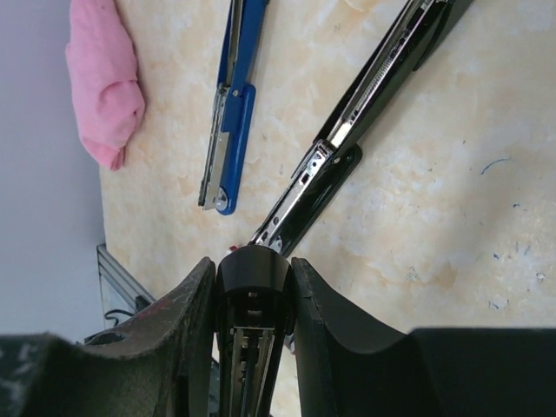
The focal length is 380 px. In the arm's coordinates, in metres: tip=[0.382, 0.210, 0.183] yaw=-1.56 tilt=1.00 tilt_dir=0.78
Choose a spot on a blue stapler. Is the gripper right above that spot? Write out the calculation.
Blue stapler: at (231, 108)
Where the gripper would land: (436, 206)
Error right in the image ~ -0.199 m
Error up in the image ~ 0.071 m
Image right, in the arm's axes = (cos(yaw), sin(yaw)) = (cos(-1.56), sin(-1.56)) = (0.011, -1.000)
Image up, in the arm's axes = (-sin(yaw), cos(yaw)) = (1.000, 0.011)
Move = error right * image right + error up * image up = -0.199 * (0.011, -1.000) + 0.071 * (1.000, 0.011) = (0.069, 0.200) m
New position = tip + move = (0.382, 0.210) + (0.069, 0.200) = (0.451, 0.410) m
Distance to move = sqrt(0.069**2 + 0.200**2) = 0.212 m
Lined up (within 0.02 m)? 0.212 >= 0.02, so no
